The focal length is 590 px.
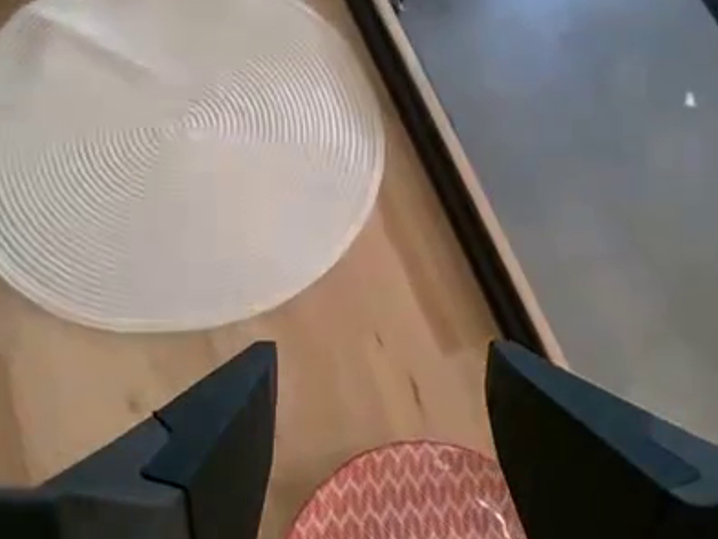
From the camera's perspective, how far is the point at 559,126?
1.530 meters

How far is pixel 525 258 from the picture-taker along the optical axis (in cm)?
139.1

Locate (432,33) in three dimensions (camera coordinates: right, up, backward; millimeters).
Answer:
(191, 618, -1564)

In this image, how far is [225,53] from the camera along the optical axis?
55.3cm

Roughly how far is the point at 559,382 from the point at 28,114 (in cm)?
54.1

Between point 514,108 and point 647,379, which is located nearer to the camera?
point 647,379

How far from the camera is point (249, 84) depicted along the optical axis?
0.545 metres

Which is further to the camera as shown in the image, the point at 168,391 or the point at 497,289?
the point at 497,289

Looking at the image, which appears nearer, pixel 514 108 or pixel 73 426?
pixel 73 426

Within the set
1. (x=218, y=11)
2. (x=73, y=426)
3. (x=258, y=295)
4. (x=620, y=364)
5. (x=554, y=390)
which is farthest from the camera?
(x=620, y=364)

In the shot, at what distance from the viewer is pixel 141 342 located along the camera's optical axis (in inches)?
17.79

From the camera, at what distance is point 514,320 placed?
0.499 m

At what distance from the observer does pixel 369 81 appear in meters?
0.569

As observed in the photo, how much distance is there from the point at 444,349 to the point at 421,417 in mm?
59

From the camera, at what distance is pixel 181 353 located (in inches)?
17.88

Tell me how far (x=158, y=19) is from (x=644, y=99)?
1.434 m

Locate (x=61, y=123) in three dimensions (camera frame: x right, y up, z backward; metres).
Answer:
(-0.258, 0.126, -0.502)

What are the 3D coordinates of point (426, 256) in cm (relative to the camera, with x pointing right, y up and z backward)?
(5.8, 1.1, -51.6)

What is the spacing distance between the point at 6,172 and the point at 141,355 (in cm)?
19.6

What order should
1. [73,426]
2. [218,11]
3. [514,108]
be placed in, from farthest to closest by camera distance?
1. [514,108]
2. [218,11]
3. [73,426]

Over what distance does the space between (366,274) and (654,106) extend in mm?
1421

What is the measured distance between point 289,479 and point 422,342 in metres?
0.150

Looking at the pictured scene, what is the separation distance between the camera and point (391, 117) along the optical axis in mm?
558
